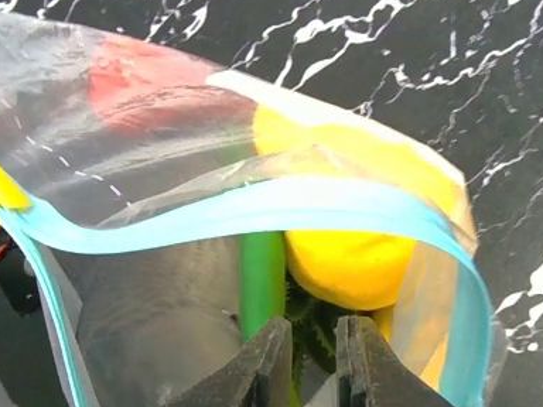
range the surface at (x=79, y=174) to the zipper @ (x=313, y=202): 0.059 m
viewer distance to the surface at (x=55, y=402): 0.411 m
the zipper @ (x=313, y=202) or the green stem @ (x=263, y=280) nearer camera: the zipper
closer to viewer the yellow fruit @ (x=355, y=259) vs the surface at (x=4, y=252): the yellow fruit @ (x=355, y=259)
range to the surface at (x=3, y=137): 0.154 m
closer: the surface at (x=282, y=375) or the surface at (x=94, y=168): the surface at (x=282, y=375)
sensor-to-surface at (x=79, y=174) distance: 0.154 m
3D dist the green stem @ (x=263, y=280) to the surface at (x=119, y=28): 0.350 m
